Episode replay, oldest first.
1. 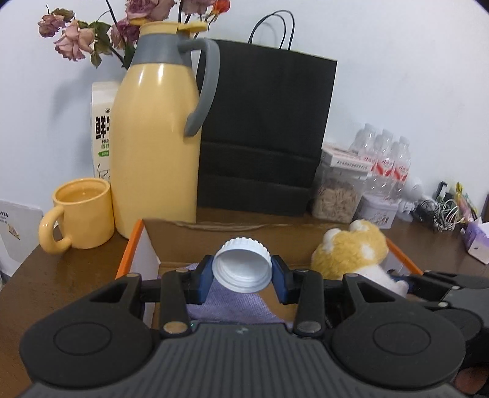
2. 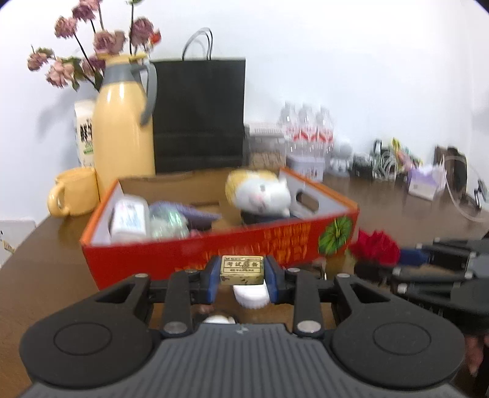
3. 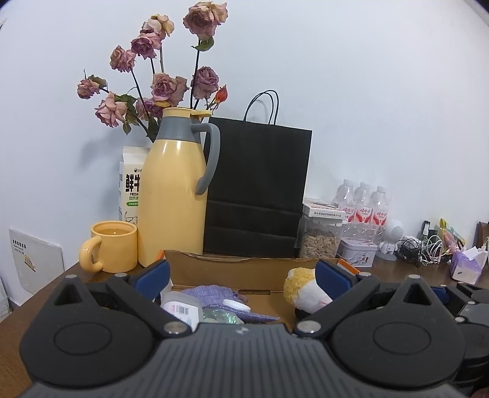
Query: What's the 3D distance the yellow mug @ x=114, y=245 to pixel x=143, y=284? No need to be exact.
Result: approximately 310 mm
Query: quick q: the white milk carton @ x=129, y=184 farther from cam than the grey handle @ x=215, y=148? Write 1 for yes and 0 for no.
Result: 1
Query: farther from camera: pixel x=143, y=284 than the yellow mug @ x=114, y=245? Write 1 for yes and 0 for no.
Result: 0
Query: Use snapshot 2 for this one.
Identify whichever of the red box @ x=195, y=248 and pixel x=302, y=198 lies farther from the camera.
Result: pixel x=302, y=198
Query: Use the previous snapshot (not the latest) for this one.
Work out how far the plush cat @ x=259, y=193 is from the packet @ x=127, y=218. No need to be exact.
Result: approximately 161 mm
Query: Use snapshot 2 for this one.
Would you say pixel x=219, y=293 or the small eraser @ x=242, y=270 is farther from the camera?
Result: pixel x=219, y=293
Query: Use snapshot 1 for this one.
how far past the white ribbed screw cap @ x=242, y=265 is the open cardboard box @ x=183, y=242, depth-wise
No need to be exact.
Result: approximately 114 mm
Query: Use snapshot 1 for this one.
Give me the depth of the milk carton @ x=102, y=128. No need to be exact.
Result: approximately 317 mm
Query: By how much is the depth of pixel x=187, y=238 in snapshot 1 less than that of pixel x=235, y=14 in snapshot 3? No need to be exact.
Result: 282 mm
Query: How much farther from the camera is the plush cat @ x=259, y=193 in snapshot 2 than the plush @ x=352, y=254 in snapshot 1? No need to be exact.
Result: 95 mm
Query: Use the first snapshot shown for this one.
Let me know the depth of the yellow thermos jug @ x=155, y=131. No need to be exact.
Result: approximately 254 mm
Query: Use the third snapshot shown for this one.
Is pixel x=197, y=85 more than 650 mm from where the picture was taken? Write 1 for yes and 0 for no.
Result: 0
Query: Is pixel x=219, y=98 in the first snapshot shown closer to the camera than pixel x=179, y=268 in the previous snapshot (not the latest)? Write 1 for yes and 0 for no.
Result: 0
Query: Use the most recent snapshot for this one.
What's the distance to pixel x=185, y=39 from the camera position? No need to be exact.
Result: approximately 560 mm
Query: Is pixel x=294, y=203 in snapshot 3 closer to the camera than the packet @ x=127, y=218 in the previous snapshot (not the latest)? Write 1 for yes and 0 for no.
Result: 0
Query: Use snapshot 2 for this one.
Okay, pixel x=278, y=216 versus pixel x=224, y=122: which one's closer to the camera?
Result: pixel x=278, y=216
